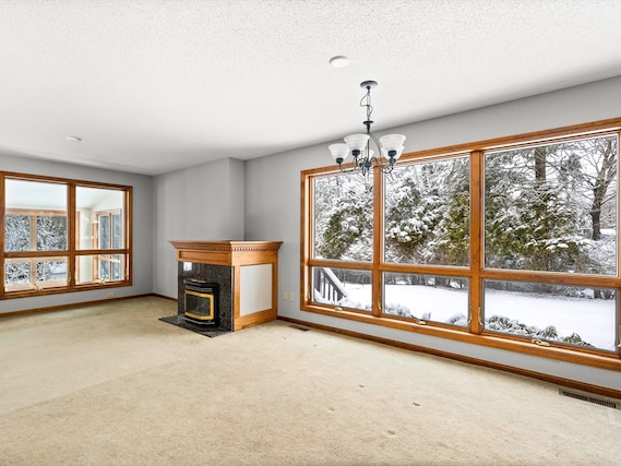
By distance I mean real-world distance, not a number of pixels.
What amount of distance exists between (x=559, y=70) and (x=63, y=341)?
18.7 feet

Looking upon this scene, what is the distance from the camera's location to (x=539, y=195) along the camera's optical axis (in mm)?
3168

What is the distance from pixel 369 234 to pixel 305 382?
6.79ft

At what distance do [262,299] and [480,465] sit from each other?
11.2 ft

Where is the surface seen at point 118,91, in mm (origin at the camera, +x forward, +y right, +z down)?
(2860, -1697, -1250)

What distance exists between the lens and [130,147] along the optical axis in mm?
4715

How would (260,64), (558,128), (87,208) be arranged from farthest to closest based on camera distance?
(87,208) → (558,128) → (260,64)

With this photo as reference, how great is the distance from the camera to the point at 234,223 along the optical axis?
17.5 feet

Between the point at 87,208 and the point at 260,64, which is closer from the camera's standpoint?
the point at 260,64

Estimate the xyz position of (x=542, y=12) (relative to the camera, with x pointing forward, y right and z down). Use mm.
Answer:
(1952, 1344, -1277)

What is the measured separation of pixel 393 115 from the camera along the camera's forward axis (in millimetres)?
3547

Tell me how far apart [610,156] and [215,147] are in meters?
4.41

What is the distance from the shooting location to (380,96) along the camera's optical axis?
3.08 metres

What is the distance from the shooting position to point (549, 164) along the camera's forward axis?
10.3 ft

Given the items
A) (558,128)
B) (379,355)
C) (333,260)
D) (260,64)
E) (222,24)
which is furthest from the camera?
(333,260)

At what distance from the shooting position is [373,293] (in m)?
4.17

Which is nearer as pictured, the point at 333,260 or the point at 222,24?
the point at 222,24

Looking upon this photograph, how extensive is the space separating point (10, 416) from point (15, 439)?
370mm

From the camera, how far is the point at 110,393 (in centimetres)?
263

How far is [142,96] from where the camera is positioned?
2.98 metres

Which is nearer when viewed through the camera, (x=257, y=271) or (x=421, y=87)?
(x=421, y=87)

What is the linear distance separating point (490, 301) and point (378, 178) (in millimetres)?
1864

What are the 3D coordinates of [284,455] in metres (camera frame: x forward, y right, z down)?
(1.94, -0.16, 1.32)
